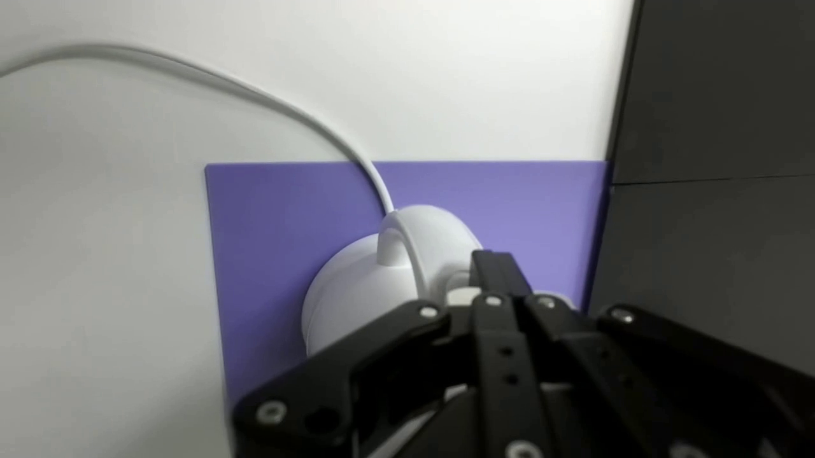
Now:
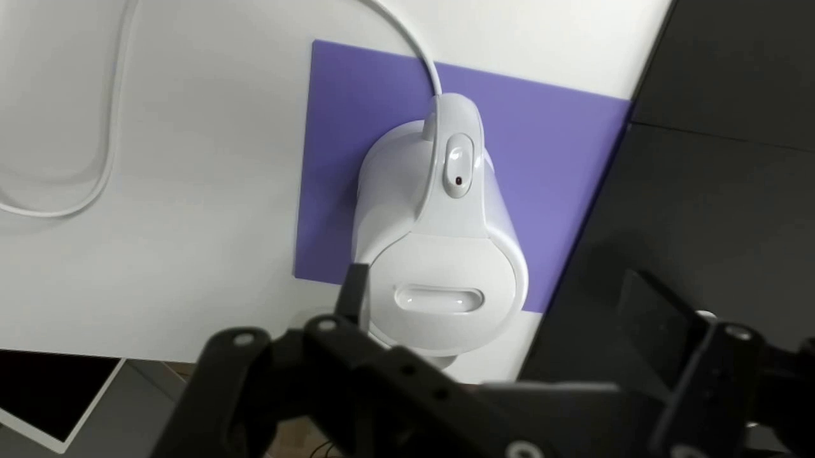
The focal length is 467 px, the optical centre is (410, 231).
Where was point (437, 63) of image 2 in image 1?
[376, 163]
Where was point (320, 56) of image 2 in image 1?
[219, 185]
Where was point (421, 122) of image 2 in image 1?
[374, 239]
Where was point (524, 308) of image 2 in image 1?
hidden
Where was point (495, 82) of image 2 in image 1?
[451, 170]
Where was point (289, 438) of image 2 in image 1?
out of view
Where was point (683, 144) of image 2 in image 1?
[671, 195]
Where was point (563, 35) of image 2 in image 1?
[520, 102]
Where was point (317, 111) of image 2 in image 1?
[228, 253]
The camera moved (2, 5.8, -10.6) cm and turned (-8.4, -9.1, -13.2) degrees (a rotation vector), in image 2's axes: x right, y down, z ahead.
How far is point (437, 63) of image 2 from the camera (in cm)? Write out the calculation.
Same point in image 1: (376, 163)
Lens distortion: small
Without the rotation = (376, 163) rotated by (8.4, 9.1, 13.2) degrees = (475, 94)
Disparity in x = 475 - 437 = 38 px
Pixels from centre = 475 - 410 = 65 px
Depth = (focal length · move right - pixels from centre · move ahead) / disparity = (467 · 2 - 65 · (-10.6)) / 38 = (934 - (-689)) / 38 = 1623 / 38 = 42.7 cm
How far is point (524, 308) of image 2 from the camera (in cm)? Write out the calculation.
Same point in image 1: hidden, so can't triangulate
Depth ≈ 56.2 cm
